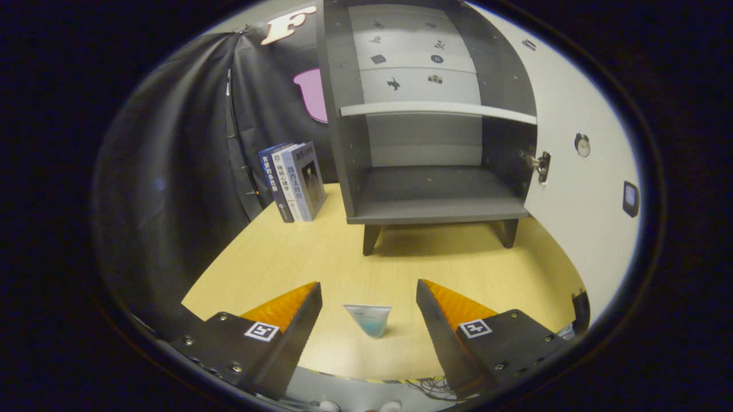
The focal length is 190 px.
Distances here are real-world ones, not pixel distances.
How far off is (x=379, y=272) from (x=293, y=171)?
13.46 inches

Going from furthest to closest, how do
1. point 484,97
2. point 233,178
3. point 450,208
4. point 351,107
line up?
point 233,178
point 484,97
point 450,208
point 351,107

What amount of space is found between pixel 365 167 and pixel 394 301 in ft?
1.071

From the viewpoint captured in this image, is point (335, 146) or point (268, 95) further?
point (268, 95)

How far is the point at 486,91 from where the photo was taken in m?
0.323

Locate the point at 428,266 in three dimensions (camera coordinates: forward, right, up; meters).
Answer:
(0.336, 0.109, -0.117)

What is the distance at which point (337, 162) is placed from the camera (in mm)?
260

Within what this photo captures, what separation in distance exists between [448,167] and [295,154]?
407mm

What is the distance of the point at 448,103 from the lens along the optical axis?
8.18 inches

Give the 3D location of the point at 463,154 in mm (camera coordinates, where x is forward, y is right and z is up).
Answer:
(471, 266, 194)

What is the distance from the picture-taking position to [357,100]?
1.131 ft

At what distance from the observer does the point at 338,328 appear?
0.241 meters

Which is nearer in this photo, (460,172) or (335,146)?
(335,146)

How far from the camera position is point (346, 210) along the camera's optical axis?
12.10 inches

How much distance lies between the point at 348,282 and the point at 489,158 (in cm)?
49.1

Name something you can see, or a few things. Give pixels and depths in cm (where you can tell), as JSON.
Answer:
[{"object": "metal hinge", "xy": [541, 166]}, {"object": "small soft tube", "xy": [369, 319]}, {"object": "worktop", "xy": [287, 257], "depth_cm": 39.9}, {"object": "pale shelf", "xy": [438, 110], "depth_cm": 21.7}, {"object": "draped black cloth", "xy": [172, 171]}]

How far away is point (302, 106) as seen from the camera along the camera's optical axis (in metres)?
0.546

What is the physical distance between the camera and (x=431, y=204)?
1.034ft
